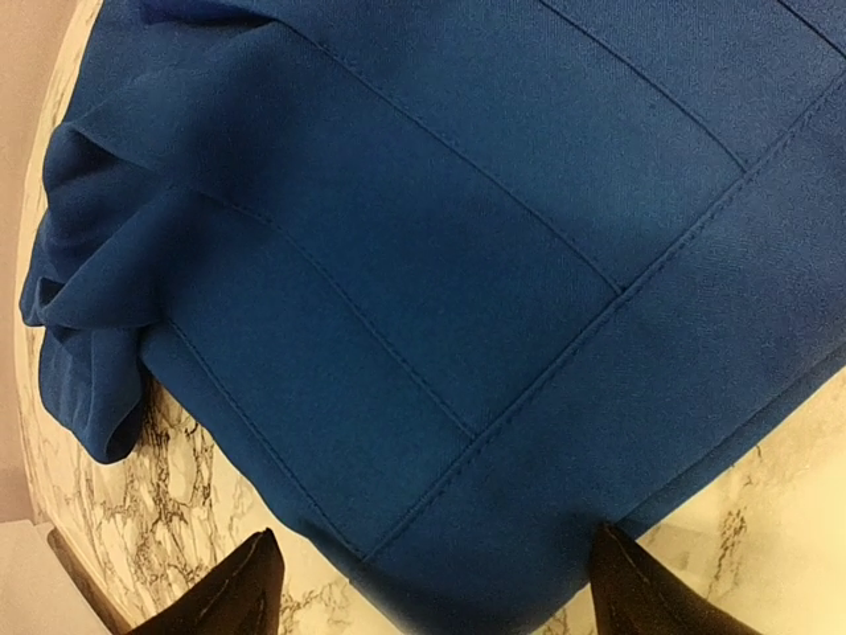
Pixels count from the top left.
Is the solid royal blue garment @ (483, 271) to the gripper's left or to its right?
right
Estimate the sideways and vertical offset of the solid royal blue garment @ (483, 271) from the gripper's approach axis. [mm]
right by 11 millimetres, up by 56 millimetres
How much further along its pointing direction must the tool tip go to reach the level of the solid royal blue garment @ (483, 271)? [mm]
34 millimetres
